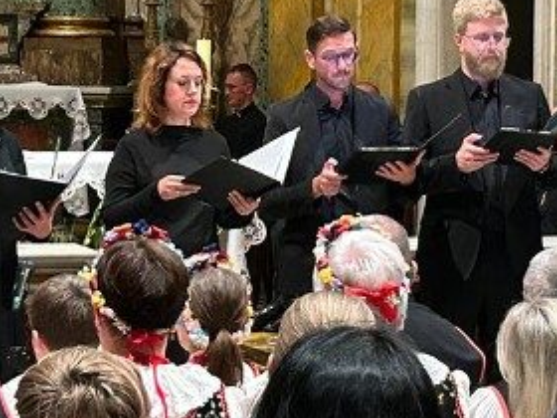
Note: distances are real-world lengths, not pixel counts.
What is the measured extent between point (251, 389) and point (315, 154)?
3311 millimetres

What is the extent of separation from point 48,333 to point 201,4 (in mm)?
10115

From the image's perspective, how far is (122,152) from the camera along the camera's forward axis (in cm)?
720

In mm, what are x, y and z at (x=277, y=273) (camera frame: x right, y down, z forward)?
(-4, 240, 7930)

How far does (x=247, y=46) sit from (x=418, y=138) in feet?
24.2

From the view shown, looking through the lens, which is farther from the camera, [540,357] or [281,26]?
[281,26]

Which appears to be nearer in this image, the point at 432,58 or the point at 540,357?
the point at 540,357

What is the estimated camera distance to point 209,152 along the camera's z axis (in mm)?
7203

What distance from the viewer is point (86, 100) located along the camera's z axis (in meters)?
13.5

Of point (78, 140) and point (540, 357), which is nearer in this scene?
point (540, 357)

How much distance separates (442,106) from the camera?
302 inches

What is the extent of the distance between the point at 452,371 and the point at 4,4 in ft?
30.1

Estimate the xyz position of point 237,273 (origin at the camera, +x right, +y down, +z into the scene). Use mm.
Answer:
(-98, 155, 5137)

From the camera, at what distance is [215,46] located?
14797 millimetres

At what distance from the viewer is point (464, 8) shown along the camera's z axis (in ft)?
24.5

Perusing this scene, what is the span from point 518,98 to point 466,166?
1.93 feet

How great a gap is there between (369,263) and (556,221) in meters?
5.94

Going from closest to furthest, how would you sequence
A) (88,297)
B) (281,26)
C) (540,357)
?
(540,357), (88,297), (281,26)

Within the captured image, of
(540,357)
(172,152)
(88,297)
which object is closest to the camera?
(540,357)

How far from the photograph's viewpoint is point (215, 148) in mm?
7203

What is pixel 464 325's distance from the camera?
25.3 ft

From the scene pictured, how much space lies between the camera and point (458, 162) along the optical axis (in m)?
7.20

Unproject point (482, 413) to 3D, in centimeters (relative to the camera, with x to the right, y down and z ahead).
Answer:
(42, 42, 443)
